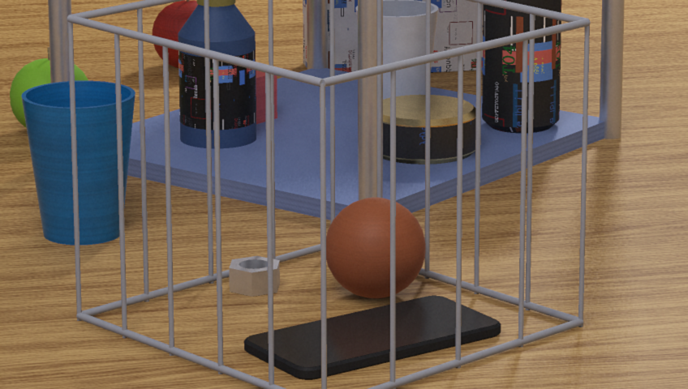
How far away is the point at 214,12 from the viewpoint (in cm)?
214.5

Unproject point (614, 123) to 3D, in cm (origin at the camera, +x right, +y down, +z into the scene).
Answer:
(21.6, -5.7, 223.5)

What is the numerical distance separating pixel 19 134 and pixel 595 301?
23.86 inches

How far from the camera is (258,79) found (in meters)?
2.223

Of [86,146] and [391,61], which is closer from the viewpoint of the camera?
[86,146]

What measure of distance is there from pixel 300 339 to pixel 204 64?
1.459 ft

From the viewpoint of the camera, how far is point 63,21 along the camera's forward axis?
2.139 metres

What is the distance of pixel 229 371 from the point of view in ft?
5.591

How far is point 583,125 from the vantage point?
175.8 cm

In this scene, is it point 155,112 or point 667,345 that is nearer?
point 667,345

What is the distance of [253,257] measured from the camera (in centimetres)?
188.4

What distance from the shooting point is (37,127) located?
1.945 metres

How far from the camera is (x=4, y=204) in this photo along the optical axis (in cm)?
206.6

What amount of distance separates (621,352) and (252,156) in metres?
0.478

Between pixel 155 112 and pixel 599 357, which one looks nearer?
pixel 599 357

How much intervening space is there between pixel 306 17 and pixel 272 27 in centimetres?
58.6

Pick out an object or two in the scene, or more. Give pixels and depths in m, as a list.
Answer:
- ball (370,247): 1.815 m
- nut (252,275): 1.852 m

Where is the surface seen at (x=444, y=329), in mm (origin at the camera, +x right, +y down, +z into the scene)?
(63, 85, 1767)
